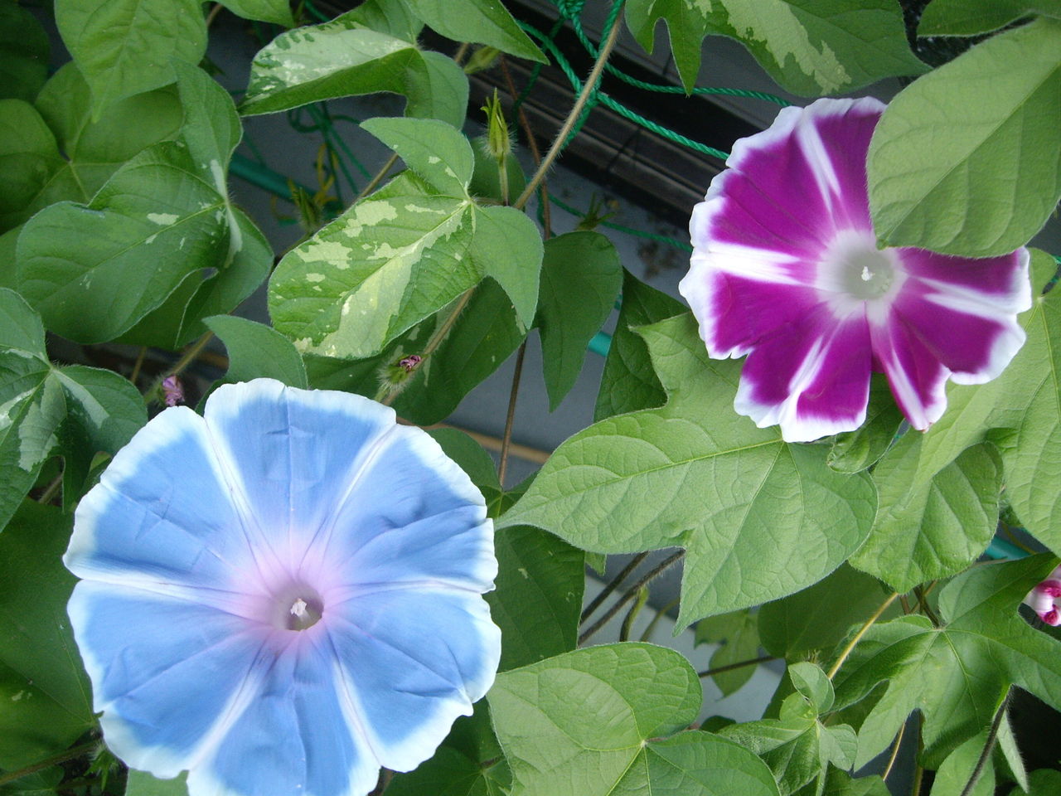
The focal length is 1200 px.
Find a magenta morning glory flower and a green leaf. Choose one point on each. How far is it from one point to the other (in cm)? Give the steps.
Magenta morning glory flower: pixel (835, 285), depth: about 35.2 cm
Green leaf: pixel (701, 489), depth: about 35.8 cm
Gap in the image plane: about 7.2 cm
Depth gap = 35.8 - 35.2 = 0.6 cm
Total distance = sqrt(gap in the image plane^2 + depth gap^2) = sqrt(7.2^2 + 0.6^2) = 7.2 cm
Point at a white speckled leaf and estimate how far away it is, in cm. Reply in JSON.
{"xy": [372, 275], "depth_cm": 35.6}
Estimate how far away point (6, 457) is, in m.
0.367
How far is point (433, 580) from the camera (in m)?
0.324
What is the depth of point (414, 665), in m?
0.320
